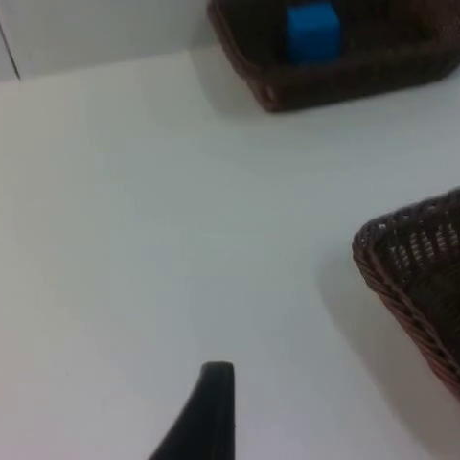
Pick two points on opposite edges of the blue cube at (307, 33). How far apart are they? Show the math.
Real size ≈ 5.7 cm
Edge pixels: (287, 35), (340, 30)
Size in pixels = sqrt((340 - 287)^2 + (35 - 30)^2) = 53 px
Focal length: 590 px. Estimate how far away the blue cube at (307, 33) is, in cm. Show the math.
Depth = focal length * real size / size in pixels = 590 * 5.7 / 53 = 63.5 cm
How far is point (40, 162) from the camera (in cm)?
62.8
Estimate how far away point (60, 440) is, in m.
0.42
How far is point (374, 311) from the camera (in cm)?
47.7
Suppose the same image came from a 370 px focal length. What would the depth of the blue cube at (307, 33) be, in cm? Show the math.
Depth = focal length * real size / size in pixels = 370 * 5.7 / 53 = 39.8 cm
